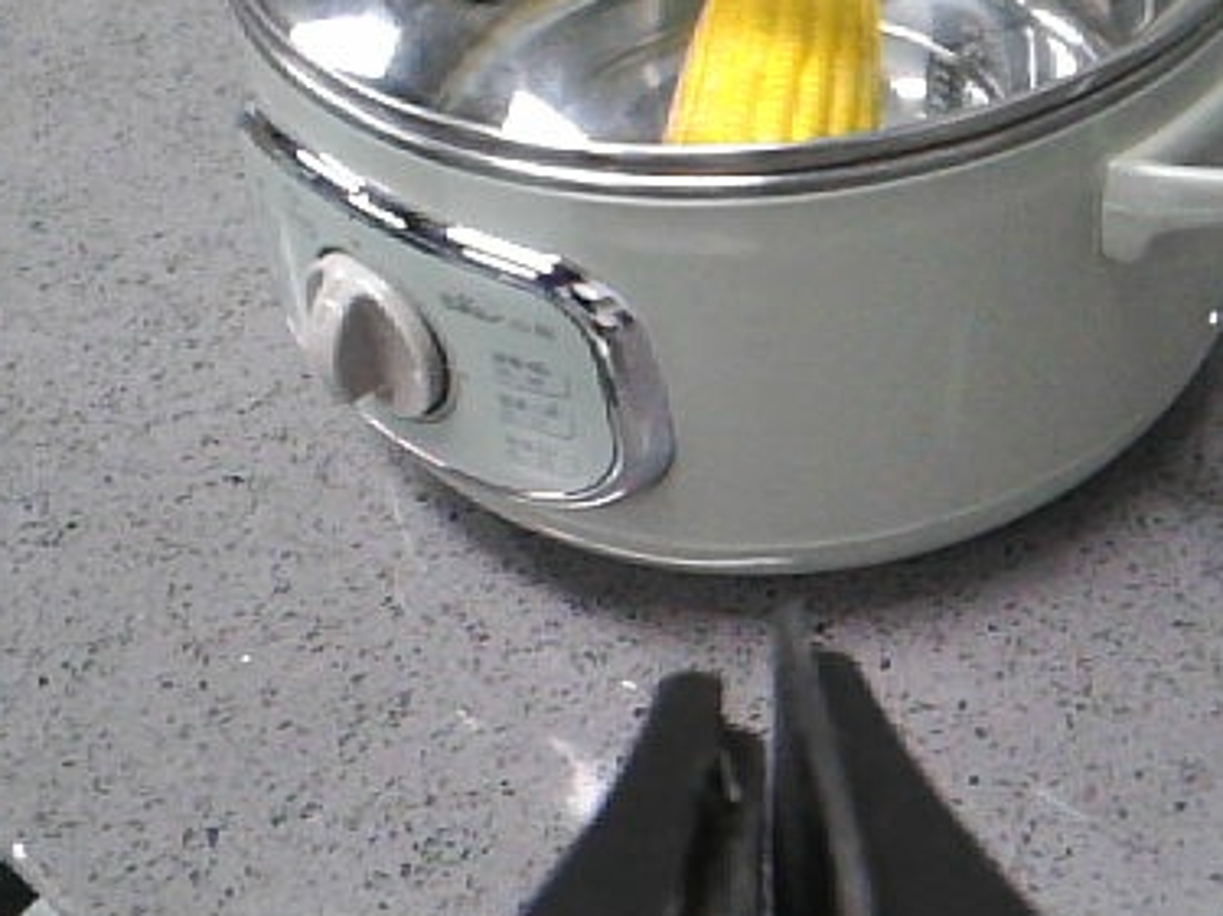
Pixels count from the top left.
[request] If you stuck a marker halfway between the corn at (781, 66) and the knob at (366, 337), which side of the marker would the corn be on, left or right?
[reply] right
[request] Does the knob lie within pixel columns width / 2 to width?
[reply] no
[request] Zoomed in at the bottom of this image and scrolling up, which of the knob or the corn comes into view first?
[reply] the knob
